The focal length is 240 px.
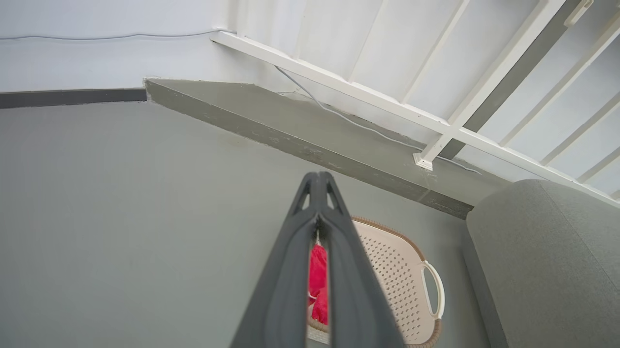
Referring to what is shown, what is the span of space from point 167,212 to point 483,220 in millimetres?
806

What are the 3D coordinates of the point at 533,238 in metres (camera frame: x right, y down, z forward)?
(0.481, 0.156, 0.491)

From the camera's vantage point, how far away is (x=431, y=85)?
2.720 feet

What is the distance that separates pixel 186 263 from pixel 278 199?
0.273m

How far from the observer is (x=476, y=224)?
0.653m

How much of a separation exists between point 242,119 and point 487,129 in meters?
1.003

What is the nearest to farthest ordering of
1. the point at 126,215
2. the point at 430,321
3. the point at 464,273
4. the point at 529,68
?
the point at 430,321 < the point at 126,215 < the point at 464,273 < the point at 529,68

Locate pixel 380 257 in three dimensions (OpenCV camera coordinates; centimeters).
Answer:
(17.0, 22.0, 56.8)

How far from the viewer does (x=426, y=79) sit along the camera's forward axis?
0.819 meters

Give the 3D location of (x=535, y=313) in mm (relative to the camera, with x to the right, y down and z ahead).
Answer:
(429, 283, 424)

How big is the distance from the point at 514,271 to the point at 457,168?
1.920 ft

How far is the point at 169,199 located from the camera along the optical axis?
0.567m

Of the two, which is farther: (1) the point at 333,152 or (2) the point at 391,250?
(1) the point at 333,152

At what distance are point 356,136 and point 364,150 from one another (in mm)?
81

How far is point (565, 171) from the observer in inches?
34.39

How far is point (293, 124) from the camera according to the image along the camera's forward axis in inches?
32.92

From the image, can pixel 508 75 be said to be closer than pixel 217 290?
No

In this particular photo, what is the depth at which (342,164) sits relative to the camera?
0.818m

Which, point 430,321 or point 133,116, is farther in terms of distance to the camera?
point 133,116

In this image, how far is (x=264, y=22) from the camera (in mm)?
802

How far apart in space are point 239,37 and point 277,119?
0.287 metres

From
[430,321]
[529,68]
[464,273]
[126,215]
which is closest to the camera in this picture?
[430,321]

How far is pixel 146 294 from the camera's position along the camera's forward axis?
16.49 inches
